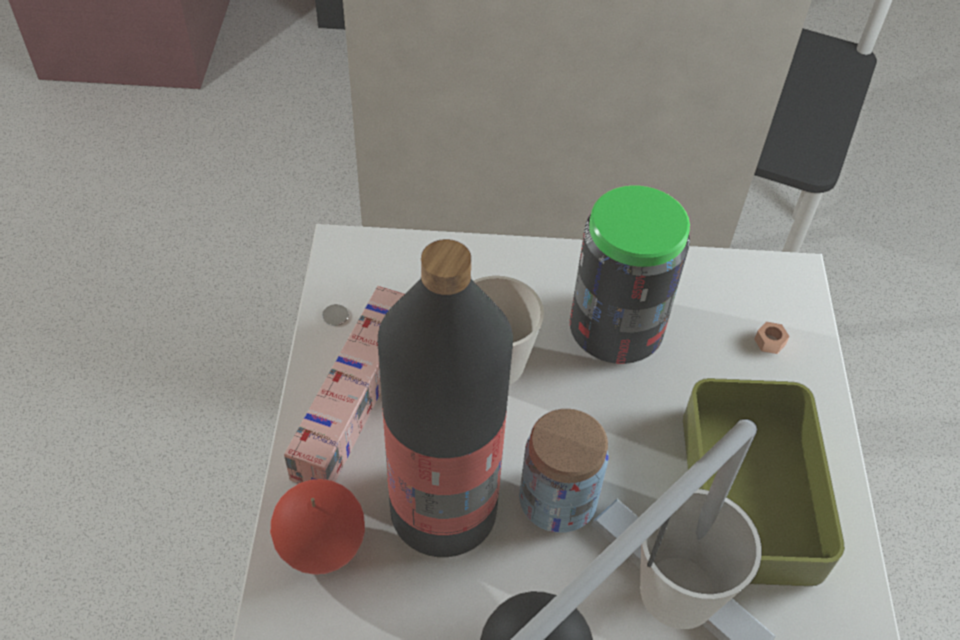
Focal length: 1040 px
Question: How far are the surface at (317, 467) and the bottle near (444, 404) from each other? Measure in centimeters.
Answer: roughly 21.5 centimeters

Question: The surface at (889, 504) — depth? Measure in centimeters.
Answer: roughly 189.7 centimeters

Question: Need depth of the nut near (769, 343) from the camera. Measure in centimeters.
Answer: roughly 95.5 centimeters

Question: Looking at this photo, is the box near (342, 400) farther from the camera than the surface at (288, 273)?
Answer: no

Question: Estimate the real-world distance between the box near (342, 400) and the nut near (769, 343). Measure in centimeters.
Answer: roughly 39.3 centimeters

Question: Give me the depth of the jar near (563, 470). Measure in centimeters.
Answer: roughly 77.2 centimeters

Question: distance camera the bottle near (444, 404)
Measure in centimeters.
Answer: roughly 65.4 centimeters

